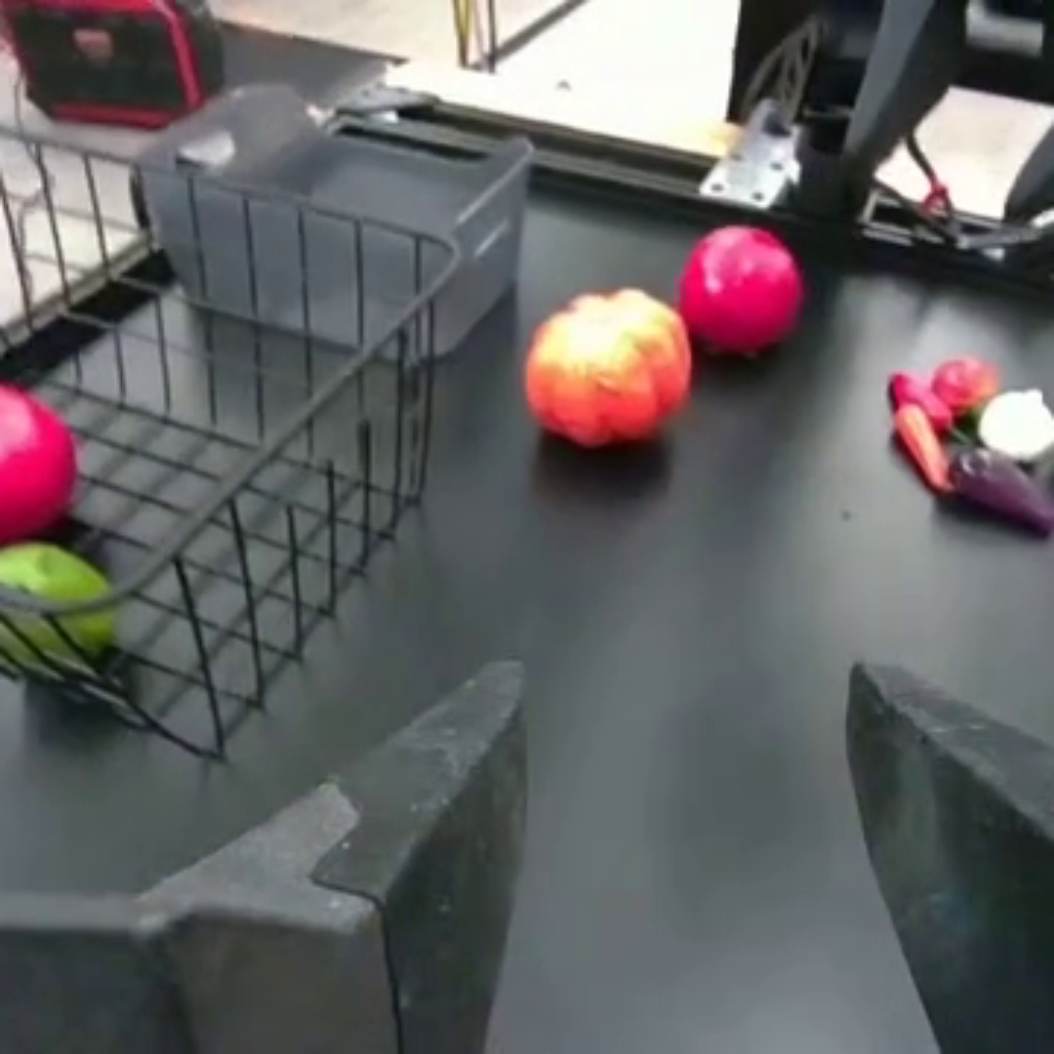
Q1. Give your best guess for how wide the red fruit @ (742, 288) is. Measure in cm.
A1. 7.1 cm

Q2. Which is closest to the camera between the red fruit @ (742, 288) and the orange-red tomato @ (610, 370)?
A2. the orange-red tomato

